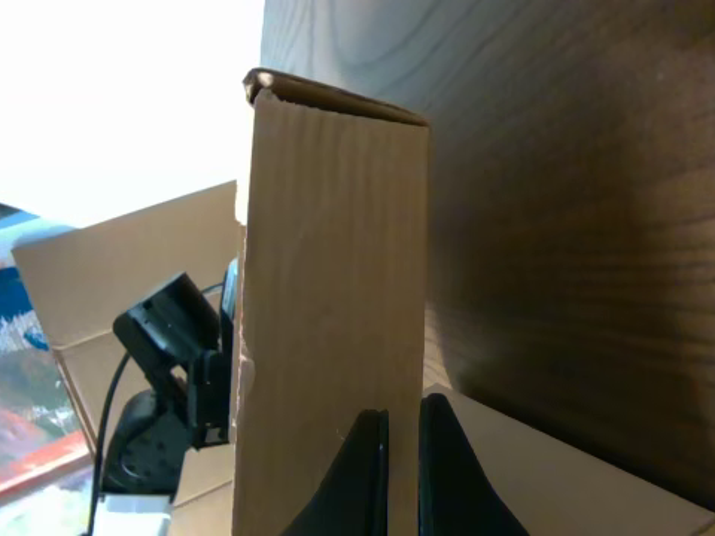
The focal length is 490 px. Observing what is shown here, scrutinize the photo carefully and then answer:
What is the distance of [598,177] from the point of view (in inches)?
5.02

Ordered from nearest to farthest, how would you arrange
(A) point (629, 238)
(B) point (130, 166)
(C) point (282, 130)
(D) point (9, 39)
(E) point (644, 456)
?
(C) point (282, 130), (A) point (629, 238), (E) point (644, 456), (D) point (9, 39), (B) point (130, 166)

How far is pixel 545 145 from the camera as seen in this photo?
0.143 m

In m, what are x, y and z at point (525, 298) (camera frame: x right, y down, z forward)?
(0.066, 0.012, 0.185)

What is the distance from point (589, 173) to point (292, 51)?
0.980 feet

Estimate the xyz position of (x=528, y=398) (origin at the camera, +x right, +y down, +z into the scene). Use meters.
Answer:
(0.077, 0.058, 0.212)

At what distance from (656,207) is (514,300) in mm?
85

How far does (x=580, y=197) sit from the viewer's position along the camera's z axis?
0.137 meters

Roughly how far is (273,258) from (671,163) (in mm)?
91

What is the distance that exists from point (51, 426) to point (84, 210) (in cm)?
44.6

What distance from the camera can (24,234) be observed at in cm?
97.3

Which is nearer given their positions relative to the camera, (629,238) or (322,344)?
(322,344)

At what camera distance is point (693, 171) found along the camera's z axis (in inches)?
3.97

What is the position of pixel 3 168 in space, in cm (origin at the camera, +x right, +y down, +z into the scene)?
(-39.8, -11.2, 56.3)

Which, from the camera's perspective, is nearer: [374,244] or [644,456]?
[374,244]

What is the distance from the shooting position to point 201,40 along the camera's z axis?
1.417 ft

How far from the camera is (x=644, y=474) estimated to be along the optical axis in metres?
0.155

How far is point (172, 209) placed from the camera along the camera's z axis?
1027 mm

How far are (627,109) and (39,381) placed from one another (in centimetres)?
114.0

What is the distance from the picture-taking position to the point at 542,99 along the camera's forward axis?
13.7 centimetres

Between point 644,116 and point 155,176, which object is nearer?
point 644,116

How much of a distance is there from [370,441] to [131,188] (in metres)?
0.877

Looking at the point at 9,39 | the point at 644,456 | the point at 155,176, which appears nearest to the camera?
the point at 644,456
